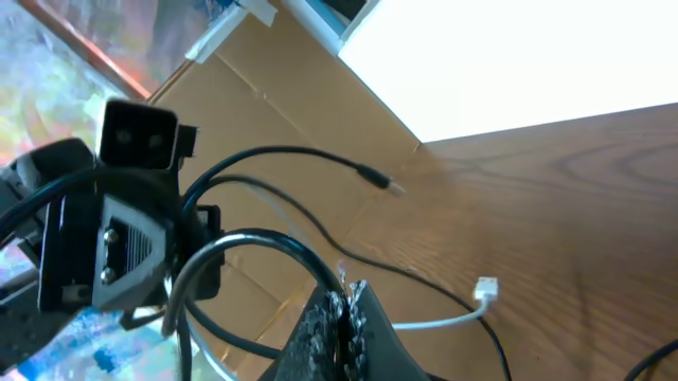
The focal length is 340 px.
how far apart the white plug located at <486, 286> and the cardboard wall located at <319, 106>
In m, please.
0.646m.
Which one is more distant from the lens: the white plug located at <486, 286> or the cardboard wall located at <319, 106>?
The cardboard wall.
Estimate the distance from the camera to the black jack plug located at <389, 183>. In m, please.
0.973m.
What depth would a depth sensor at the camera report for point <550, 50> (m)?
0.485m.
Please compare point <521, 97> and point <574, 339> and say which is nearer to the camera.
Point <574, 339>.
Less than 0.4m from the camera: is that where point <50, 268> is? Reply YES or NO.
YES.
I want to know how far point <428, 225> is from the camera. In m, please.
0.662m.
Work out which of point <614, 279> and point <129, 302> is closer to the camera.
Point <129, 302>.
